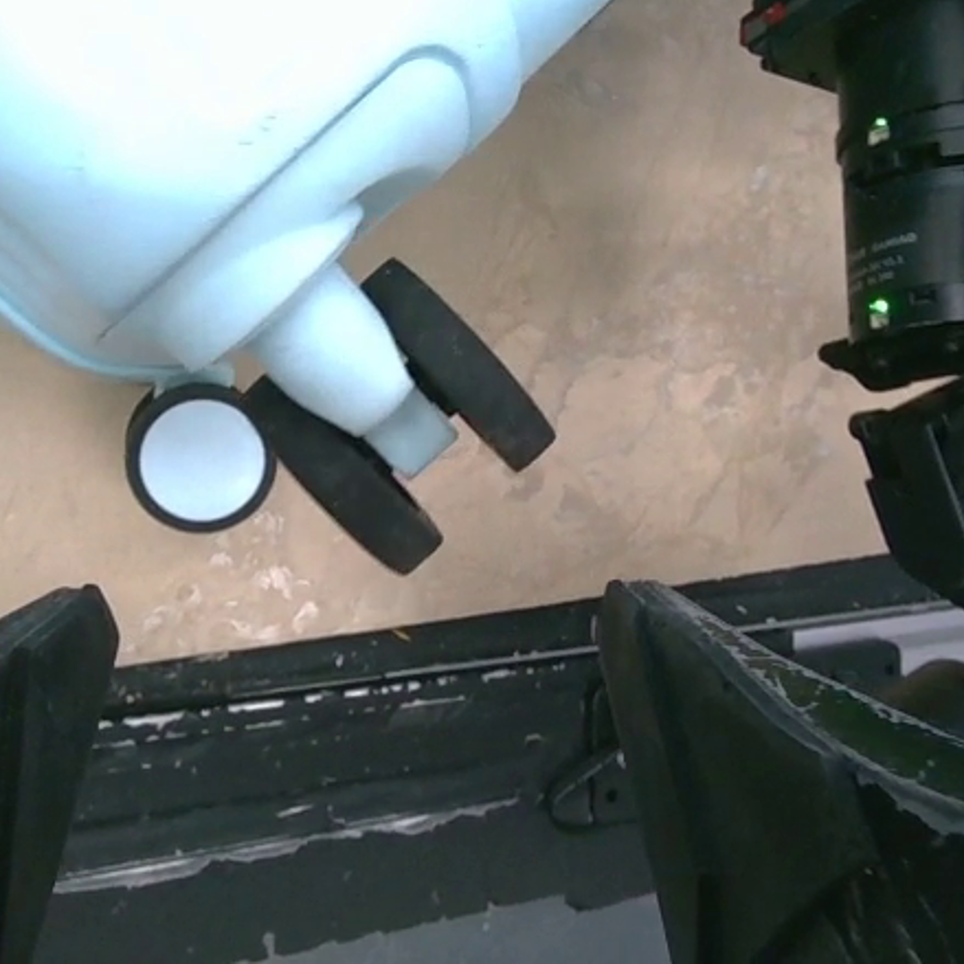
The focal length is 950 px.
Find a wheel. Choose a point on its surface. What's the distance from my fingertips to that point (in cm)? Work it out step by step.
Where the fingertips would meet: at (359, 606), depth ≈ 14.8 cm
Wheel: at (455, 370), depth ≈ 19.1 cm
Forward = object depth − fingertip depth = 19.1 − 14.8 = 4.3 cm
Right of the fingertips ≈ 1.7 cm
Down from the fingertips ≈ -4.0 cm
Distance = √(forward² + right² + down²) = √(4.3² + 1.7² + (-4.0)²) = 6.1 cm
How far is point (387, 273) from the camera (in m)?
0.19
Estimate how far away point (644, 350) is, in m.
0.47
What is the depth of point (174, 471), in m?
0.34
